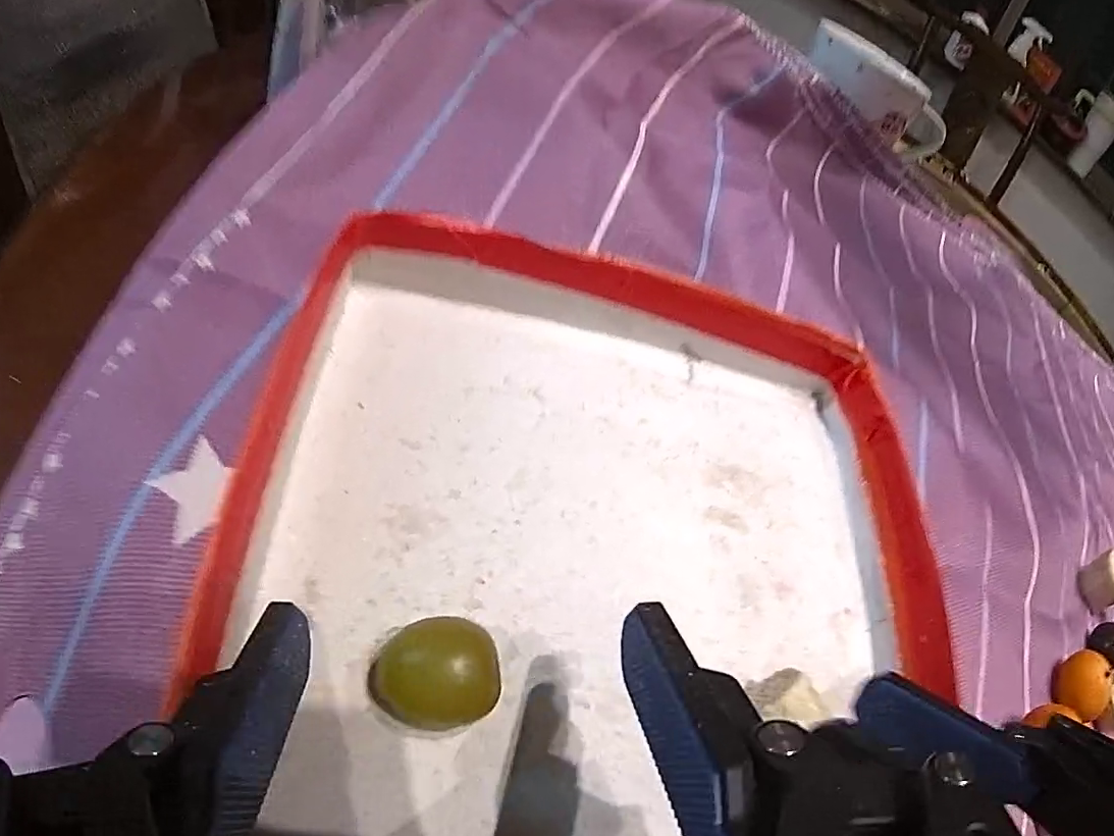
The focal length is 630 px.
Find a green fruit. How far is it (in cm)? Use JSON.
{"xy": [432, 679], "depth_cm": 12.5}
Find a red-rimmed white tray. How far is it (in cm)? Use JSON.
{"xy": [529, 439], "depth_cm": 18.8}
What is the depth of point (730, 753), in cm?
7.3
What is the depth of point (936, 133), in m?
0.353
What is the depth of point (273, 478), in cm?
15.4
